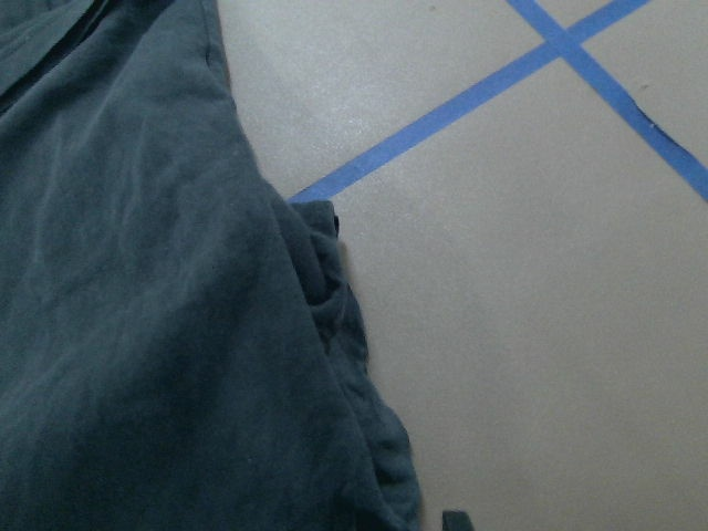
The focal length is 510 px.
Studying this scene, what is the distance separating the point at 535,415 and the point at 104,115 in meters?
0.202

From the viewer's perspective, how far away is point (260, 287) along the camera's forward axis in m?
0.163

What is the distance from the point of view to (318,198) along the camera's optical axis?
0.711 feet

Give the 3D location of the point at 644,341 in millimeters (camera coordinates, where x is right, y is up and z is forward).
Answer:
(102, -27, 180)

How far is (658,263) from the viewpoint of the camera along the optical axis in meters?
0.188

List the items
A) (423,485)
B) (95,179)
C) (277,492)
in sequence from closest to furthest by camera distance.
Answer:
(277,492)
(423,485)
(95,179)

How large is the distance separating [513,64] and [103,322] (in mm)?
198

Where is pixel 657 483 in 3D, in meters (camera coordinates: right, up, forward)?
(0.098, -0.071, 0.165)

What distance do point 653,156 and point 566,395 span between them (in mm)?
102

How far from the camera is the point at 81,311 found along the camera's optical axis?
193mm

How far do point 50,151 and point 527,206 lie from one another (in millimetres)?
201

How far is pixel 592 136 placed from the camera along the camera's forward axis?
209mm

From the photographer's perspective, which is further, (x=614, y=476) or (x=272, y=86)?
(x=272, y=86)

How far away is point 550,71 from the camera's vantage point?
0.727 feet

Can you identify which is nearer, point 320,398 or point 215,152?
point 320,398

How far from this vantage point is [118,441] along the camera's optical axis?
15.2cm

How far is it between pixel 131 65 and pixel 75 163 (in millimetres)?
49

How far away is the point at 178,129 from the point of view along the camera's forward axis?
19.9 cm

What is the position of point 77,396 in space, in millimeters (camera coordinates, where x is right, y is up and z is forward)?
(-85, -40, 156)

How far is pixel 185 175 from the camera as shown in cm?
18.7

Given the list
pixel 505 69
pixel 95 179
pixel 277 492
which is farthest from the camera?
pixel 505 69

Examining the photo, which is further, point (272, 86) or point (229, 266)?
point (272, 86)
